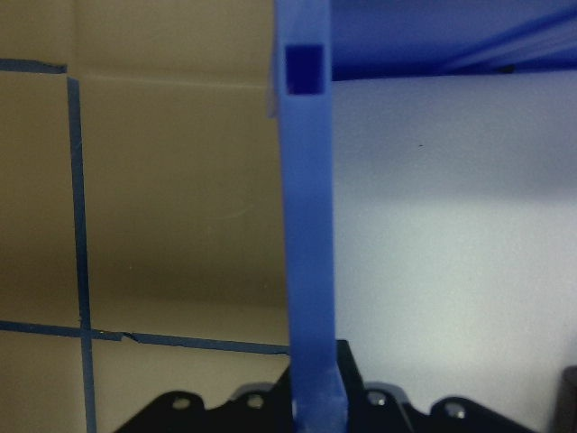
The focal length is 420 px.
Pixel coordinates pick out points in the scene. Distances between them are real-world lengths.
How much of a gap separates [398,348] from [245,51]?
0.266 meters

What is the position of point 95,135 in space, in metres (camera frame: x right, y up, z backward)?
(-0.168, 0.068, -0.355)

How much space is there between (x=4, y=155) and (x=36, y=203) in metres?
0.049

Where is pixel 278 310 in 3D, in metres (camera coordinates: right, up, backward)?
(-0.013, -0.086, -0.379)

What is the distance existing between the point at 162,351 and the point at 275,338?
0.108 metres

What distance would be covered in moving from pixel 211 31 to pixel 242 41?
26 mm

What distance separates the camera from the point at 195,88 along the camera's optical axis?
1.124 feet

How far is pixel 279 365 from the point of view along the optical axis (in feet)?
1.283

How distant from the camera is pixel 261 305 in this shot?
37.9cm

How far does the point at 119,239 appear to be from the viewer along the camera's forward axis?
373 mm

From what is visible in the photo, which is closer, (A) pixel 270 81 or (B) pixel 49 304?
(A) pixel 270 81

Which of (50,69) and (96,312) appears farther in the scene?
(96,312)

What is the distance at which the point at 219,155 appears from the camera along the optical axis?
1.158 feet

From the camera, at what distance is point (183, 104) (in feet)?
1.134

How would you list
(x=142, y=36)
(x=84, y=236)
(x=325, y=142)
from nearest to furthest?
1. (x=325, y=142)
2. (x=142, y=36)
3. (x=84, y=236)

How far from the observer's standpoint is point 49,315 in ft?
1.288

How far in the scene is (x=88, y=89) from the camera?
34.7 cm

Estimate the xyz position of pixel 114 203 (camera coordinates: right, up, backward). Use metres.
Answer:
(-0.156, 0.011, -0.366)

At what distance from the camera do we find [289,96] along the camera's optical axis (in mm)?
95

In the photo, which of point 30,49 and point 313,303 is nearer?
point 313,303

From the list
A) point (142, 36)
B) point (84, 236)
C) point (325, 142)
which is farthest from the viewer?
point (84, 236)

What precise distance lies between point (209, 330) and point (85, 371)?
13.3cm
